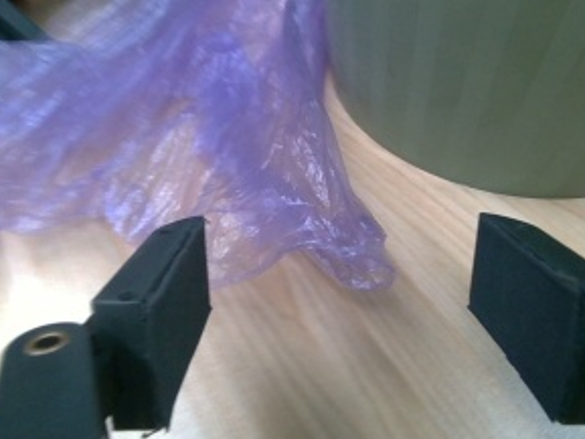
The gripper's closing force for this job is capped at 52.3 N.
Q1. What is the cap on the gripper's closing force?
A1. 52.3 N

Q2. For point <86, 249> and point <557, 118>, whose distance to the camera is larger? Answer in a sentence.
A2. When point <86, 249> and point <557, 118> are compared by camera distance, the farther is point <86, 249>.

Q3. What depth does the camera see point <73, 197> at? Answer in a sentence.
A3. In this image, the depth of point <73, 197> is roughly 17.3 cm.

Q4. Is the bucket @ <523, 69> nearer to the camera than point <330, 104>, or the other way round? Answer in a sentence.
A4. When point <330, 104> and the bucket @ <523, 69> are compared by distance to the camera, the closer is the bucket @ <523, 69>.

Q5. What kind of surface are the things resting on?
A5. They are on a light surface with a wood grain look.

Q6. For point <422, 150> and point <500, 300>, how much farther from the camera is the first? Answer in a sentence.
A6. Point <422, 150> is farther from the camera than point <500, 300> by 7.7 cm.

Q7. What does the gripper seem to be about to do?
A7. Pick up the purple plastic bag

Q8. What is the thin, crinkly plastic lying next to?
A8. A greenish, round-sided container

